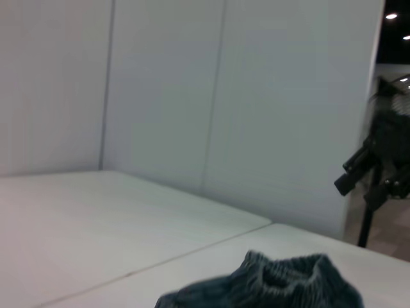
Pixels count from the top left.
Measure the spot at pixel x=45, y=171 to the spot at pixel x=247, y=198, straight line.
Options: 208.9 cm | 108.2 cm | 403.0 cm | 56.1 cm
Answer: 56.1 cm
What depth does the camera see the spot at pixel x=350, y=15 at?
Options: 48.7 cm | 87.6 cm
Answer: 87.6 cm
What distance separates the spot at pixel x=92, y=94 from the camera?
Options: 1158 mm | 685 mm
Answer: 1158 mm
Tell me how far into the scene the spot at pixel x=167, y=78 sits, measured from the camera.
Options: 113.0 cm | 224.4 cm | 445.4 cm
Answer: 113.0 cm
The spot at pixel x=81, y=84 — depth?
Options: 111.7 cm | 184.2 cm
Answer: 111.7 cm
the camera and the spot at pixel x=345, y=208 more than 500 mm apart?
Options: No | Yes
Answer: Yes
